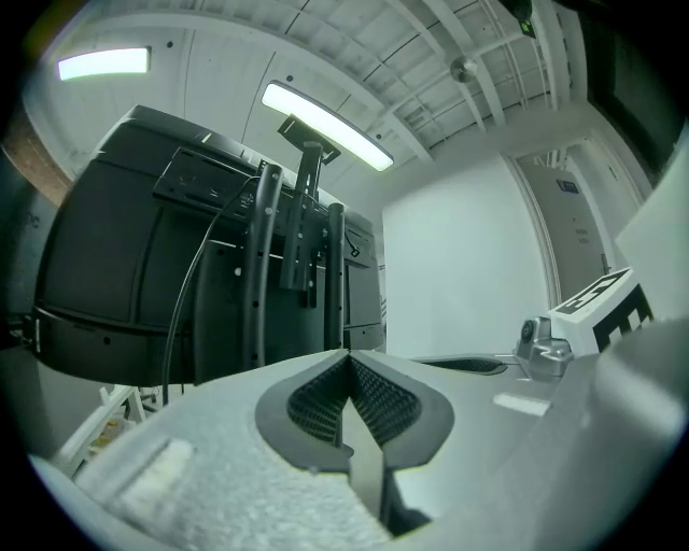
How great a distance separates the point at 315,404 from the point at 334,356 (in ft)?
0.112

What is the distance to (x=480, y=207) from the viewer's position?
1040 millimetres

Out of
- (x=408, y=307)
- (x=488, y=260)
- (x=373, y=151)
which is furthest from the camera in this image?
(x=408, y=307)

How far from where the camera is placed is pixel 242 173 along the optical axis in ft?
0.973

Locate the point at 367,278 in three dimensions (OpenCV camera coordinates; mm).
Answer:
(93, 25, 712)

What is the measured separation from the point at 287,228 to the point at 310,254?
0.088 metres

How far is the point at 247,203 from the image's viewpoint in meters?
0.303

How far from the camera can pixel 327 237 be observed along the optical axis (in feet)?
1.481

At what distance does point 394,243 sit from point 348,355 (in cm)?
173.1

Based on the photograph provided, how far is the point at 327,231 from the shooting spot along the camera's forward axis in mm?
457

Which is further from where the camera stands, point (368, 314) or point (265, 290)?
point (368, 314)

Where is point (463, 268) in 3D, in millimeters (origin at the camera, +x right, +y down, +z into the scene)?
(928, -32, 1131)

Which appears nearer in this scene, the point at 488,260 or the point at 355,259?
the point at 355,259

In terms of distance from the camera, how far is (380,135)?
4.458 feet

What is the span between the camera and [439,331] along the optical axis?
119.9 cm

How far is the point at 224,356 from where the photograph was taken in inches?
10.15

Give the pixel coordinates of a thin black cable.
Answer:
(184, 288)

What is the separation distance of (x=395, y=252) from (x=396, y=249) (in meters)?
0.036
